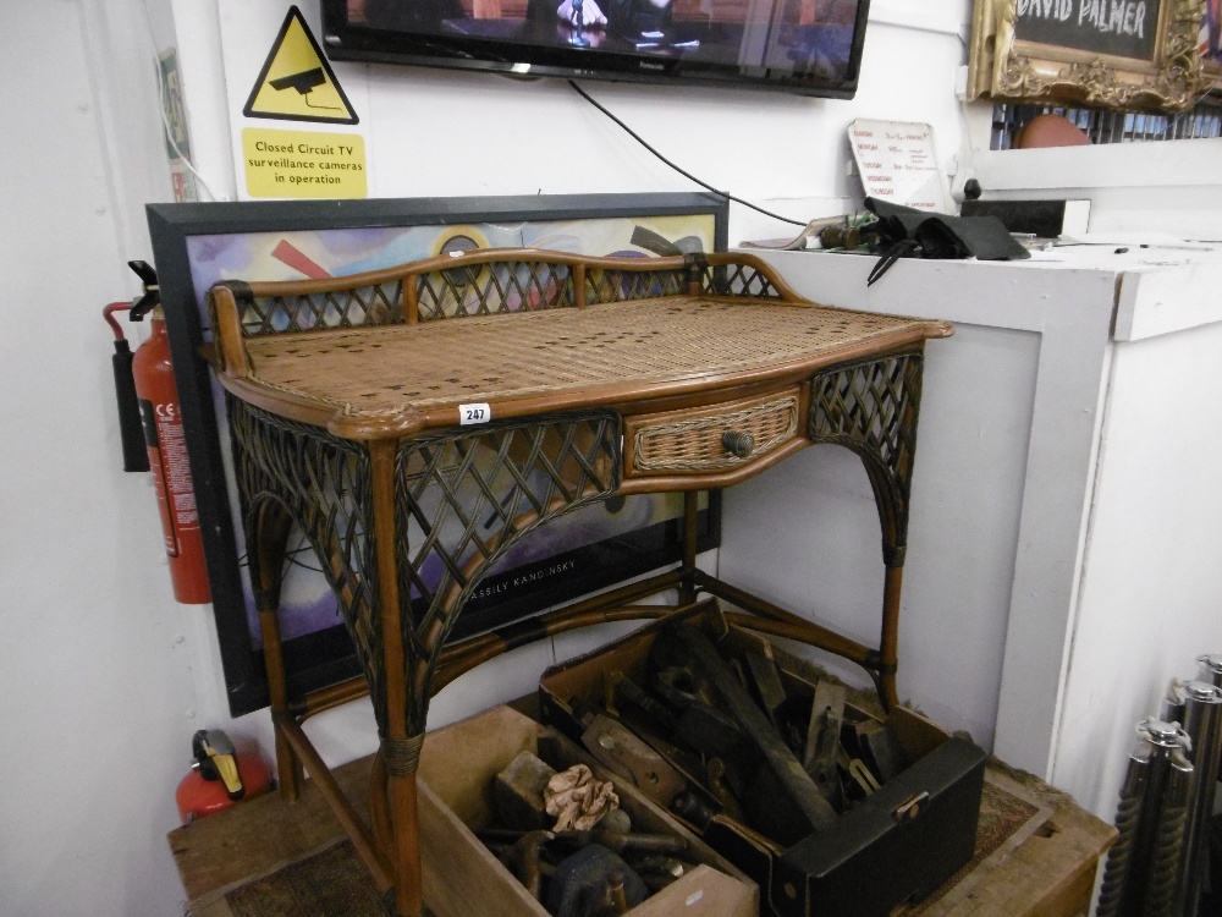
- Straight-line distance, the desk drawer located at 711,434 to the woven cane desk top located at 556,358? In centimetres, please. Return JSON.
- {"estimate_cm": 22.8}
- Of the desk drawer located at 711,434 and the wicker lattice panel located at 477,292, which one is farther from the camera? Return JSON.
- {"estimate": "wicker lattice panel"}
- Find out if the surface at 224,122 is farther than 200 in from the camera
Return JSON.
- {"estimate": false}
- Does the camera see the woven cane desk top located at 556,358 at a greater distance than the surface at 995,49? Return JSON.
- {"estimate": false}
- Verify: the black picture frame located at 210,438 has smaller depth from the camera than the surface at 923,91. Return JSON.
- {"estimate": true}
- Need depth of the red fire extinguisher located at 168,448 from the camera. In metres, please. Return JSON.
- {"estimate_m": 1.744}
